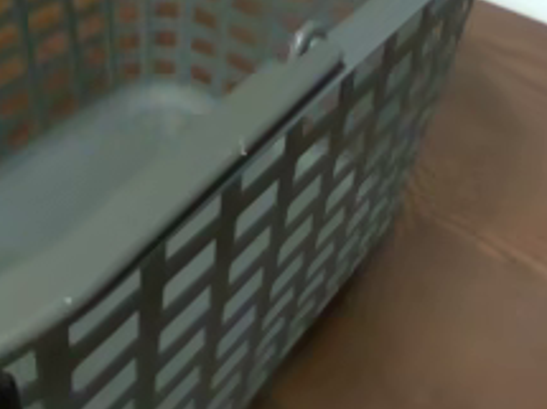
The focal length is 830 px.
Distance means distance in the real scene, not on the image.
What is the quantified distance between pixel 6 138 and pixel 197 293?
31.1cm

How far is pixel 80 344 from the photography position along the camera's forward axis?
8.66 inches

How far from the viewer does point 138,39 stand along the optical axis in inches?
23.47

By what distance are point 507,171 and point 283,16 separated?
0.748 ft

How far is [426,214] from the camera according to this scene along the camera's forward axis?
598mm

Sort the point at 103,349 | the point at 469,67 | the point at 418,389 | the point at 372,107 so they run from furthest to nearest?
the point at 469,67 > the point at 418,389 > the point at 372,107 > the point at 103,349

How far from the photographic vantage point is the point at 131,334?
0.844 ft

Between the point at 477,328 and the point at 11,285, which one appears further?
the point at 477,328

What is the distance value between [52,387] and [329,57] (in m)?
0.115

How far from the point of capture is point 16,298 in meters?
0.167

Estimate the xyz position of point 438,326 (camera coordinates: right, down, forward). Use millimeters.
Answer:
(105, 76, 524)

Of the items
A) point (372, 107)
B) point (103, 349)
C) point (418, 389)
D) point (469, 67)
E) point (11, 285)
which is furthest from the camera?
point (469, 67)

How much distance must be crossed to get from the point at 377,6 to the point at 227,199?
0.271ft

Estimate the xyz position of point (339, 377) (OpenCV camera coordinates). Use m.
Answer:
(0.040, 0.100, 0.494)

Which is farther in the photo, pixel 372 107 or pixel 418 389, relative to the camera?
pixel 418 389

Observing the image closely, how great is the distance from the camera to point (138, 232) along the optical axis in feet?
0.594

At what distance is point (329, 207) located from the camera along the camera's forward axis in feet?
1.219

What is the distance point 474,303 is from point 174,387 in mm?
288

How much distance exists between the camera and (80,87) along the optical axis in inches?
22.81

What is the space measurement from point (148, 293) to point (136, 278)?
1.0cm

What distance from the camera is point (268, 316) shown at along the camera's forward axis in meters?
0.373

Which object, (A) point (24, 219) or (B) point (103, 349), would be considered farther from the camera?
(A) point (24, 219)

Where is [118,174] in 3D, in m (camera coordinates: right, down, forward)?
(-0.102, -0.022, 0.566)
